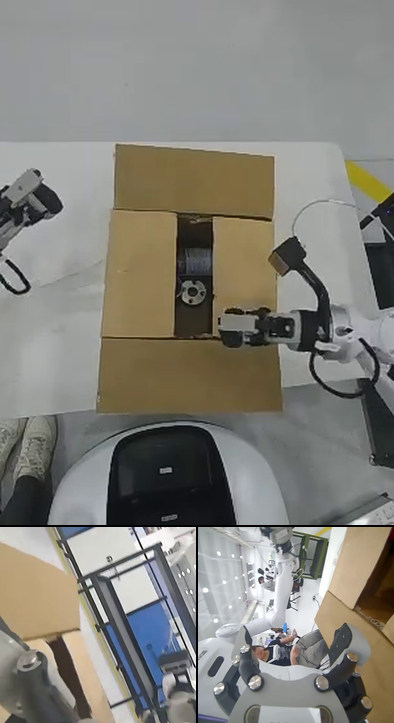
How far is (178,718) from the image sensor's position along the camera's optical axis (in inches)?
16.08

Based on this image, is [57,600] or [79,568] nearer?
[57,600]

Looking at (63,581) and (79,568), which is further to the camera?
(79,568)

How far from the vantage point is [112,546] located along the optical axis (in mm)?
3050

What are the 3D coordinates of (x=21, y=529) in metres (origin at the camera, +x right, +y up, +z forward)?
(-0.809, 1.000, 2.342)

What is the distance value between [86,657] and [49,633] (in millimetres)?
133

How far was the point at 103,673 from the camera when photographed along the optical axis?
9.829ft

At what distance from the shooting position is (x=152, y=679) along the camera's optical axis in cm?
134.8

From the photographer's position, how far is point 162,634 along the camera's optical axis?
307.3cm

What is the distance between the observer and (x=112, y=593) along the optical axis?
4.203ft

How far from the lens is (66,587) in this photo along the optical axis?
1.562 feet

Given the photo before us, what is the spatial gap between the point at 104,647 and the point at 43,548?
1642 millimetres

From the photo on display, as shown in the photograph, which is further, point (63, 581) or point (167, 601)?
point (167, 601)

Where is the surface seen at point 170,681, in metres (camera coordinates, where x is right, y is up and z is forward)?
(0.178, -0.143, 0.518)

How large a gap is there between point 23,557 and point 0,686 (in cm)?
26.8

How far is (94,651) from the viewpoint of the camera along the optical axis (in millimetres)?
3032

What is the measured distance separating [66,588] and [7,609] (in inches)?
7.68

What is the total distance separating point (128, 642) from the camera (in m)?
1.156

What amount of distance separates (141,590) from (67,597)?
2698 mm

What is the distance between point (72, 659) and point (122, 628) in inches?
29.46

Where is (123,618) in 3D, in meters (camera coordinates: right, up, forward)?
(0.157, 0.037, 1.331)
